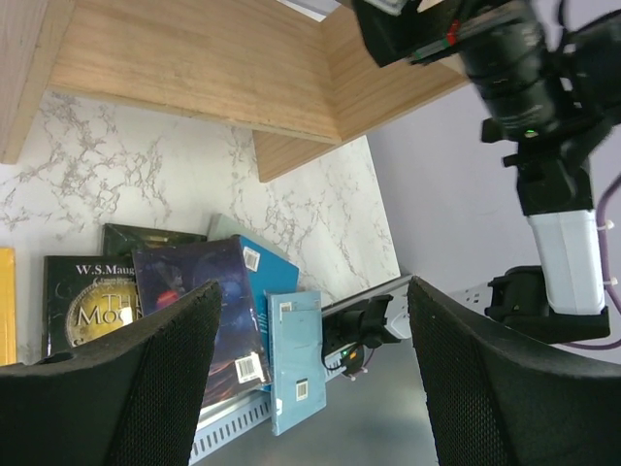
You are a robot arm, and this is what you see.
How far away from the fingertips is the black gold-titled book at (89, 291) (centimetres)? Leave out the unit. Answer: 42.4
